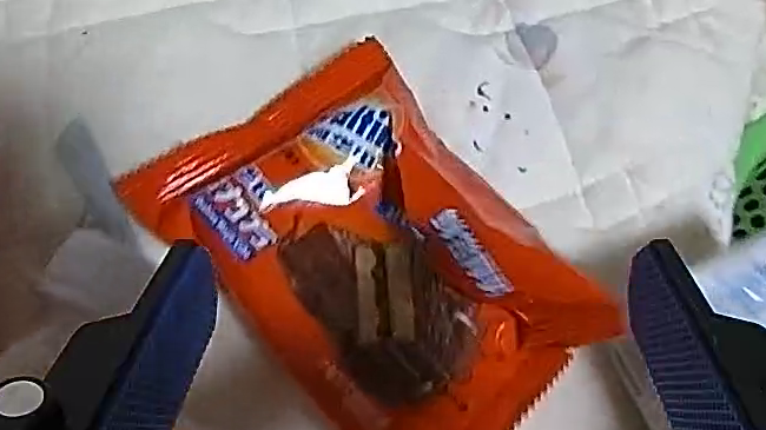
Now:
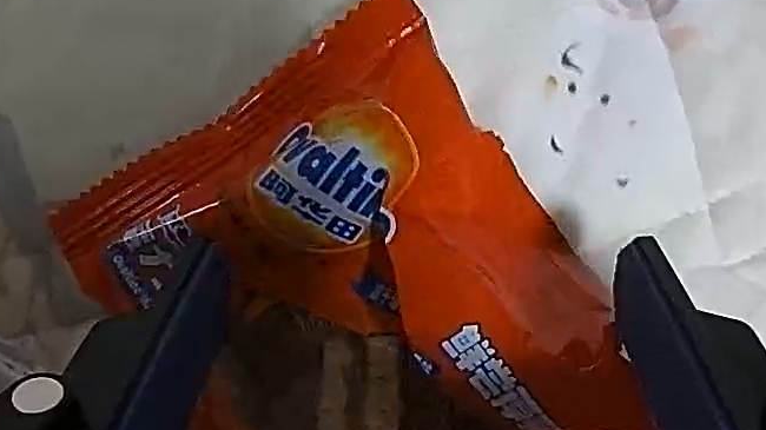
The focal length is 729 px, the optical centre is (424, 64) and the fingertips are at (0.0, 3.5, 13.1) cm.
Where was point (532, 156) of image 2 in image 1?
[463, 151]
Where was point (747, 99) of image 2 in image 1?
[604, 118]
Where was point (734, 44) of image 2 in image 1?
[593, 83]
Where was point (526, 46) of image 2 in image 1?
[453, 82]
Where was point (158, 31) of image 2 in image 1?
[198, 65]
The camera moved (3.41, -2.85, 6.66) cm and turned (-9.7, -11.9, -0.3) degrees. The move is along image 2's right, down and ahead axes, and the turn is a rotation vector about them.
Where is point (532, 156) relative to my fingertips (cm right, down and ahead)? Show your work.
In image 1: (463, 151)
Lens distortion: small
Without the rotation = (463, 151) rotated by (9.7, 11.9, 0.3) degrees = (618, 28)
Parallax in y = 28 - 156 = -128 px
Pixels from centre = 28 - 64 = -36 px
Depth = (focal length · move down - pixels from centre · move ahead) / parallax = (729 · (-2.85) - (-36) · 6.66) / (-128) = (-2077.65 - (-239.76)) / (-128) = -1837.89 / (-128) = 14.4 cm
Right of the camera = (x - centre x) · depth / focal length = (532 - 424) · 14.4 / 729 = 2.1 cm
Down from the camera = (y - centre y) · depth / focal length = (156 - 64) · 14.4 / 729 = 1.8 cm
From the fingertips = (right, down, depth) - fingertips = (2.1, 1.8, 14.4) - (0.0, 3.5, 13.1) = (2.1, -1.7, 1.3) cm
Is that point where the fingertips would close? no
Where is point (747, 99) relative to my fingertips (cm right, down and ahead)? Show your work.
In image 1: (604, 118)
Lens distortion: large, but it has little effect on this depth
Without the rotation = (604, 118) rotated by (9.7, 11.9, 0.3) degrees = (777, -5)
Parallax in y = -5 - 99 = -104 px
Pixels from centre = -5 - 64 = -69 px
Depth = (focal length · move down - pixels from centre · move ahead) / parallax = (729 · (-2.85) - (-69) · 6.66) / (-104) = (-2077.65 - (-459.54)) / (-104) = -1618.11 / (-104) = 15.6 cm
Right of the camera ≈ 7.4 cm
Down from the camera ≈ 0.8 cm
From the fingertips = (right, down, depth) - fingertips = (7.4, 0.8, 15.6) - (0.0, 3.5, 13.1) = (7.4, -2.7, 2.5) cm
Is that point where the fingertips would close? no
